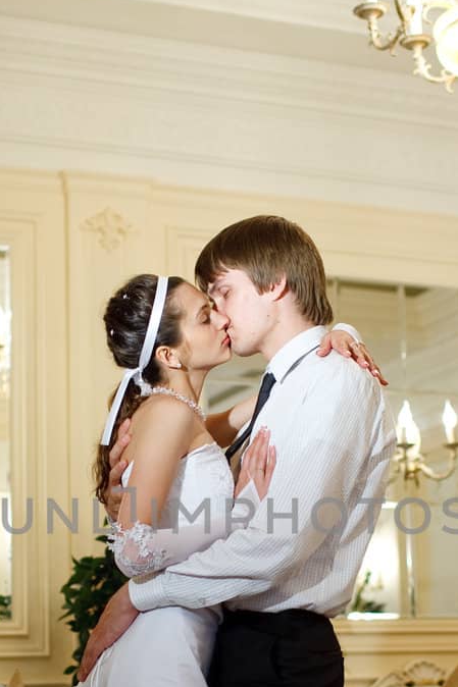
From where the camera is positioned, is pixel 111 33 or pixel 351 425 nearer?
pixel 351 425

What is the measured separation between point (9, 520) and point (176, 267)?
136 cm

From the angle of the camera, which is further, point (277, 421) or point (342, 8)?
point (342, 8)

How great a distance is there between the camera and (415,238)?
6.63m

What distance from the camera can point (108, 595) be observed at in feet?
16.7

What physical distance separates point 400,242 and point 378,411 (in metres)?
4.33

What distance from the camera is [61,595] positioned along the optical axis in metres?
5.57

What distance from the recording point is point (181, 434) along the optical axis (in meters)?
2.40

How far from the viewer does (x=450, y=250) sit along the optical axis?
6.69 metres

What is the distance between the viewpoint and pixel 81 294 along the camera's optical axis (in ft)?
19.5

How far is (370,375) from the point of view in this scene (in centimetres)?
235

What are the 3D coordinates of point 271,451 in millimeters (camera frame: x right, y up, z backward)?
(71, -177, -2253)

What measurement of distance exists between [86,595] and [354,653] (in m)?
1.48

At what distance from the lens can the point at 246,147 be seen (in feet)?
21.1

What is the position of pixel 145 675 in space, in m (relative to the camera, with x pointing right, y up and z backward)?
(-0.14, -0.54, -2.19)

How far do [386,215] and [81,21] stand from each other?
1.66 m

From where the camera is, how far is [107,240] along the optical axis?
237 inches

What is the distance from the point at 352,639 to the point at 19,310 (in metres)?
2.06

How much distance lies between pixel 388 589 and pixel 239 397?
1.13m

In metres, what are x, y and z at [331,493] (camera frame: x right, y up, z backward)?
(0.17, -0.24, -2.21)
